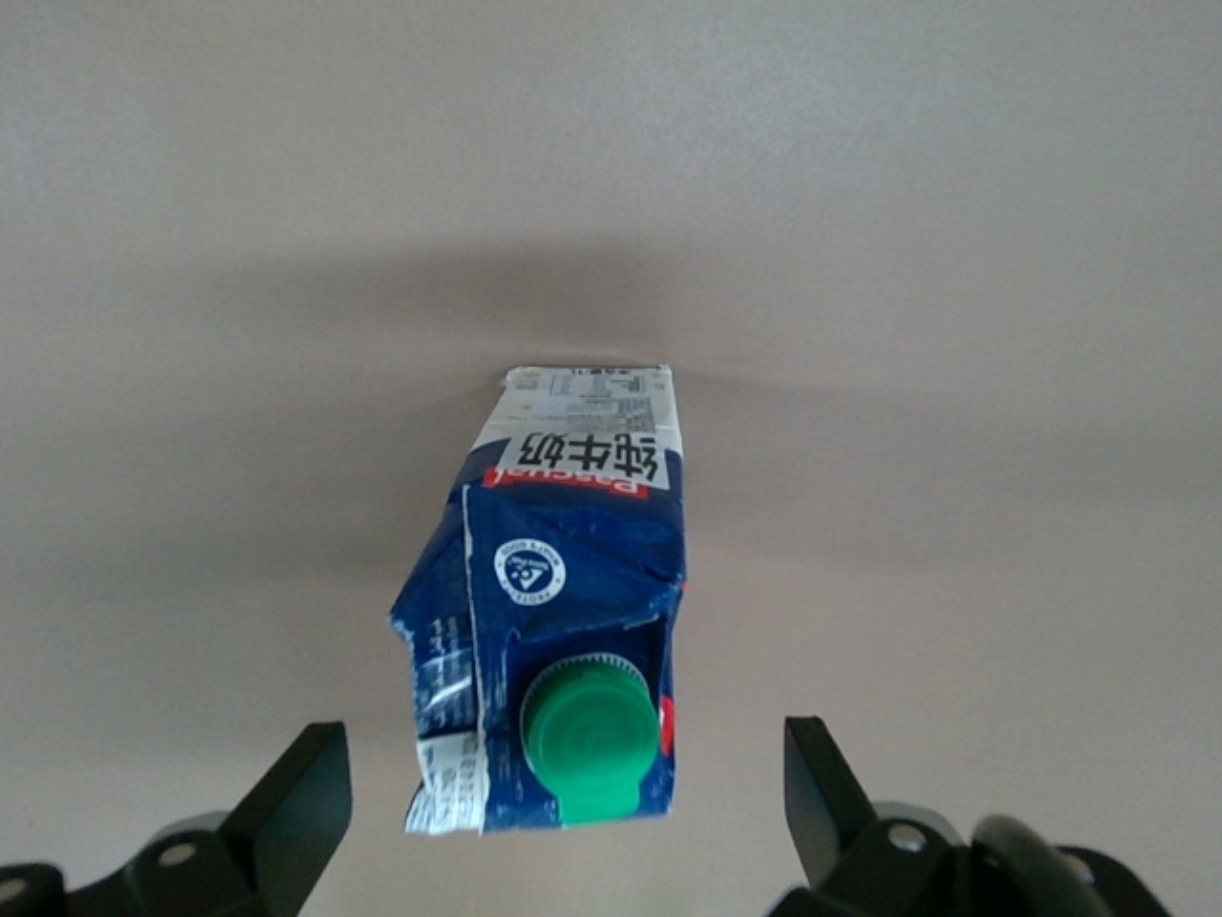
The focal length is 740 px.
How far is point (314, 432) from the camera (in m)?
0.354
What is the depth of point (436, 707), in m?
0.166
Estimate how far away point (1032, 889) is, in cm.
9.4
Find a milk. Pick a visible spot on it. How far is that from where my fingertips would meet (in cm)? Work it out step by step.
Where the fingertips would meet: at (566, 730), depth ≈ 16.4 cm
Milk: at (569, 575), depth ≈ 17.5 cm
Forward = object depth - fingertip depth = 17.5 - 16.4 = 1.1 cm
Right of the fingertips ≈ 0.0 cm
Down from the fingertips ≈ -3.3 cm
Total distance = √(forward² + right² + down²) = √(1.1² + 0.0² + (-3.3)²) = 3.5 cm
